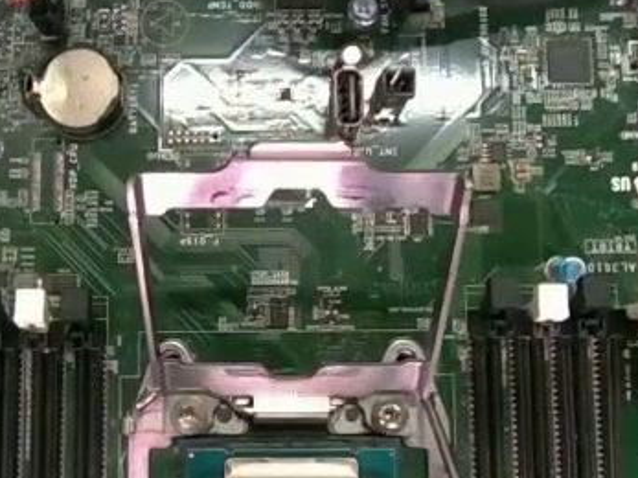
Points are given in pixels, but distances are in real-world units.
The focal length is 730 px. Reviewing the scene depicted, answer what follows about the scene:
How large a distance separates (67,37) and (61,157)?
0.102ft

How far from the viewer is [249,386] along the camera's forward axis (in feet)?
0.550

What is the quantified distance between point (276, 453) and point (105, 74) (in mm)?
98

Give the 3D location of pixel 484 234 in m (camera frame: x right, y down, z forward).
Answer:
(0.040, -0.001, 0.183)

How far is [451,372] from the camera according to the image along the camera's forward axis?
177 mm

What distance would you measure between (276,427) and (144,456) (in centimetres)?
3.2

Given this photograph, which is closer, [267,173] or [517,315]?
[267,173]

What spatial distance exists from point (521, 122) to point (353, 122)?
0.147ft

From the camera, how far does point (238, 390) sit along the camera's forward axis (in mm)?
168

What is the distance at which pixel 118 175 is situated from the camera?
177 mm

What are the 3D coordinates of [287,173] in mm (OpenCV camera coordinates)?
(-6, -11, 127)

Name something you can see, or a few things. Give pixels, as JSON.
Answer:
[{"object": "cpu cover", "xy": [300, 186]}]

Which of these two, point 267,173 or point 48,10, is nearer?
point 267,173

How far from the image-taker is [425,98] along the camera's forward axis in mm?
187

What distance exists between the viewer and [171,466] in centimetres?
16.7

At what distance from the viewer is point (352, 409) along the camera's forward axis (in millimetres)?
169

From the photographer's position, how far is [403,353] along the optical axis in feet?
0.582

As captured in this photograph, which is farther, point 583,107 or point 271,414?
point 583,107
